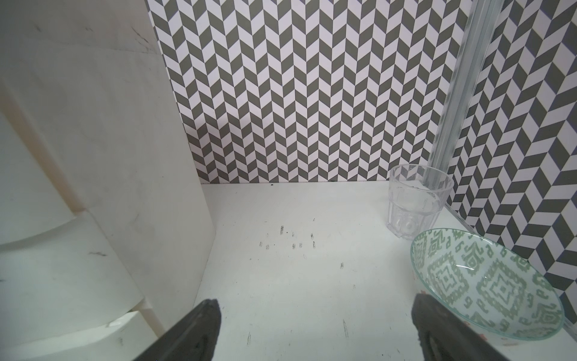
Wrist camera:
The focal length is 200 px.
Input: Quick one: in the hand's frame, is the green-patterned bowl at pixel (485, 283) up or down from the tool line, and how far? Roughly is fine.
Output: 10 cm down
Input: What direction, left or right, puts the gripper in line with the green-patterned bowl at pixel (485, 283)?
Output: right
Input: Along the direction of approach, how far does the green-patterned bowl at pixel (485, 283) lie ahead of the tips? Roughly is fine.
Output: approx. 9 cm
